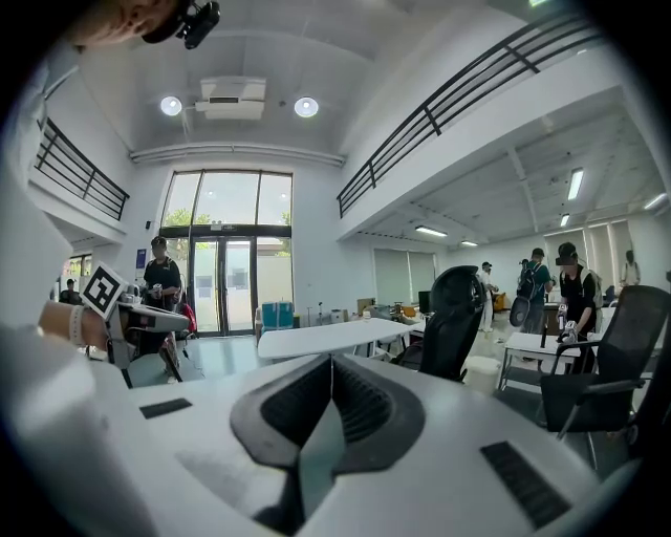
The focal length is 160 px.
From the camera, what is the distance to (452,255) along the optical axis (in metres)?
5.309

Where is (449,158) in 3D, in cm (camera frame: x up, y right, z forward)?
(125.8, 123.0, 127.0)

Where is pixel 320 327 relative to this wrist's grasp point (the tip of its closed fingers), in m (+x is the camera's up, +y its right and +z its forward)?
(-0.427, -0.133, 1.279)

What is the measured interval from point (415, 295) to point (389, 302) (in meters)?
1.261

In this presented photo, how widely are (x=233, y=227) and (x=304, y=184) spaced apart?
2171mm

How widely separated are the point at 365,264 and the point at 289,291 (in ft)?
7.211

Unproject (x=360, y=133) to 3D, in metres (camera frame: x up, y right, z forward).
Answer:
(3.359, 0.579, 3.012)

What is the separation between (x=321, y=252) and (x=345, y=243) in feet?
2.432

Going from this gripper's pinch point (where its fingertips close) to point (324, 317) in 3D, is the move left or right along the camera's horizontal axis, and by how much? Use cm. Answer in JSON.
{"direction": "left", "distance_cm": 25.0}

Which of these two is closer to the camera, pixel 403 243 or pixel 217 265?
pixel 217 265

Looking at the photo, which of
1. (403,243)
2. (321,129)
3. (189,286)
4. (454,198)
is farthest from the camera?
(403,243)

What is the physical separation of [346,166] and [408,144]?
2437mm

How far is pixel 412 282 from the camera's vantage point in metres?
5.196

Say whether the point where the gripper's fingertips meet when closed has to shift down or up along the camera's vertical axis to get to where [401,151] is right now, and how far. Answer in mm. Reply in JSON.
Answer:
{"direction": "up", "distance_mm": 2053}

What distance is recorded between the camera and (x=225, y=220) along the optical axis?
3341 millimetres

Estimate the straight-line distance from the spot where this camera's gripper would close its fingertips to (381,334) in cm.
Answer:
110.9

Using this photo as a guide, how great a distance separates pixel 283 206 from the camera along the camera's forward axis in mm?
3891

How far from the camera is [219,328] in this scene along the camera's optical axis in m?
3.213

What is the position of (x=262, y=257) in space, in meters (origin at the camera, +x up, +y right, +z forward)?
(0.422, -1.792, 3.661)

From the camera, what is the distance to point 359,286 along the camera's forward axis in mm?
4333

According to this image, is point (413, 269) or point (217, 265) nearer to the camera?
point (217, 265)

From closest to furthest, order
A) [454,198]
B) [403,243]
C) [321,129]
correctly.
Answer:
[454,198] < [321,129] < [403,243]

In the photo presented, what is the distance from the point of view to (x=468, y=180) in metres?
1.774

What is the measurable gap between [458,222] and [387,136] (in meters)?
2.776

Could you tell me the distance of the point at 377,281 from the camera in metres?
4.614

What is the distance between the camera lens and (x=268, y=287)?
366.2 centimetres
